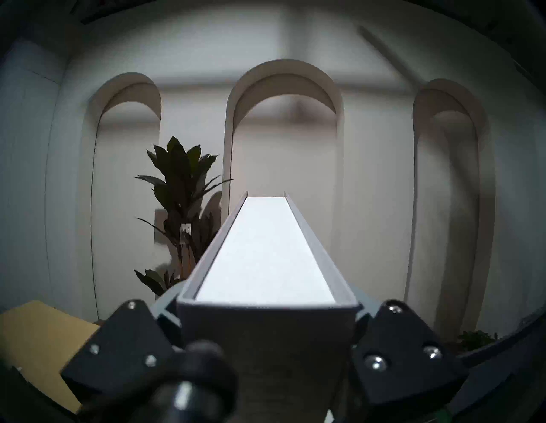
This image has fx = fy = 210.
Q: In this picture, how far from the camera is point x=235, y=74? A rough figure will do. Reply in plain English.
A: The estimated depth of point x=235, y=74 from the camera is 1.37 metres.
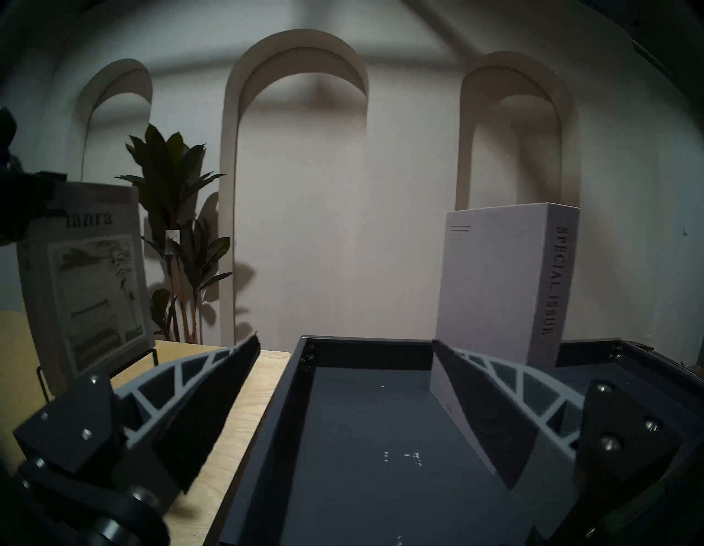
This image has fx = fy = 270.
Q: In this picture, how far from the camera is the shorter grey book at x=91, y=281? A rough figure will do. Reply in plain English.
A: The estimated depth of the shorter grey book at x=91, y=281 from the camera is 0.24 metres.
